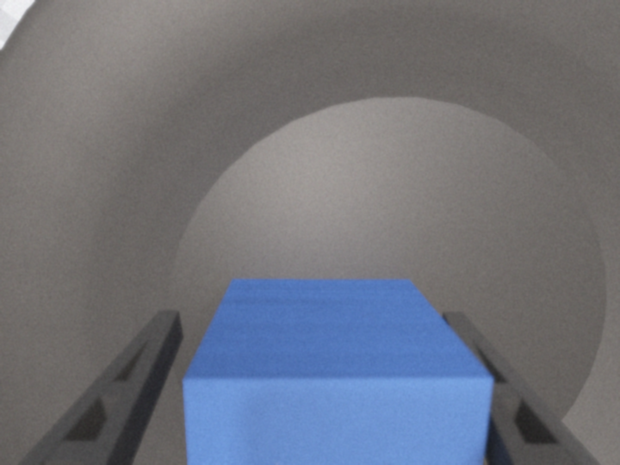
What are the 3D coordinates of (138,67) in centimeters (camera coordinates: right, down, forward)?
(-4.0, -3.9, 9.4)

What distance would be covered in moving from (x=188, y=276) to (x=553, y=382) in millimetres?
119

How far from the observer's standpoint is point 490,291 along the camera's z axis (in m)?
0.121

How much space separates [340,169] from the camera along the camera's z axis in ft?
0.369

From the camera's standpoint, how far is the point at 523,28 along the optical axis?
99 millimetres

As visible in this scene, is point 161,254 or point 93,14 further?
point 161,254

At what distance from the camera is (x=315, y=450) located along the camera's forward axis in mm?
70

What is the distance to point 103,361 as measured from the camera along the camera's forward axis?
11.6cm

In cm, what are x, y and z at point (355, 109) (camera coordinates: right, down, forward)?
(1.2, -3.3, 10.9)

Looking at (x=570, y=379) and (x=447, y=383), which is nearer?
(x=447, y=383)

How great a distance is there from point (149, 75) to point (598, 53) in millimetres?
110

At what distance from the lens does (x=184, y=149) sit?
106mm

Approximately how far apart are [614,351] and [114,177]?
15.5cm

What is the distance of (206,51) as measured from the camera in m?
0.097

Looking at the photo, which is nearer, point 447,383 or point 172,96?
point 447,383

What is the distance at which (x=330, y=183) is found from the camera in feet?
0.371

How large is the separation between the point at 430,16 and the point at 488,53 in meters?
0.018
